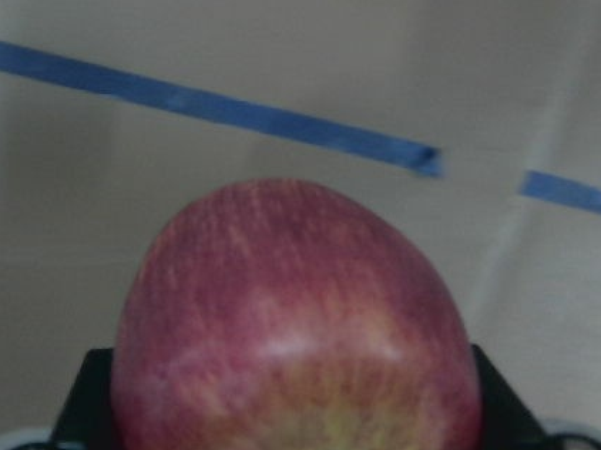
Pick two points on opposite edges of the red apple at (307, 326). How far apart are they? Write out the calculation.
True size ~ 7.3 cm
Edge pixels: (120, 326), (463, 326)
Size in pixels = 463 - 120 = 343 px
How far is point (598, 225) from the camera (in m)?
0.25
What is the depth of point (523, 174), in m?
0.24
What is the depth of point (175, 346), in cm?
12.7
